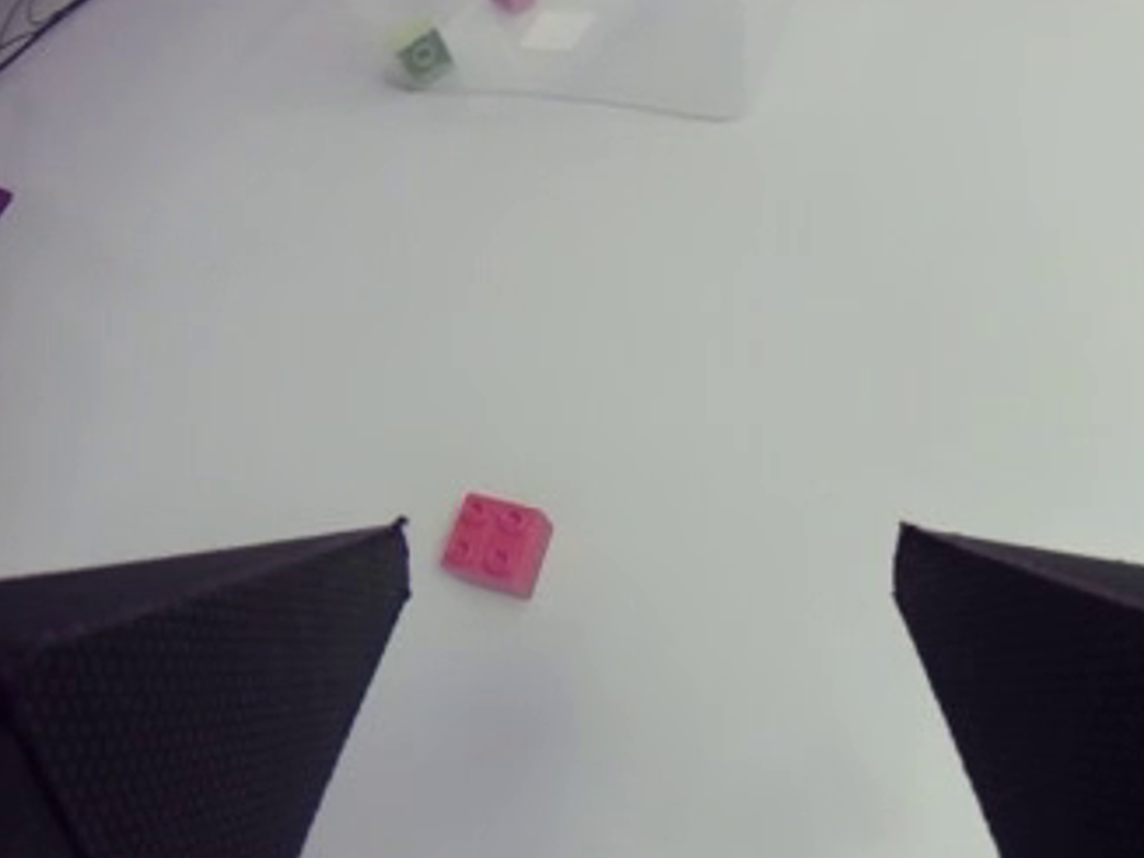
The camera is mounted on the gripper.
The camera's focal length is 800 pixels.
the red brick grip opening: 3.7 cm.
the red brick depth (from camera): 27.9 cm.
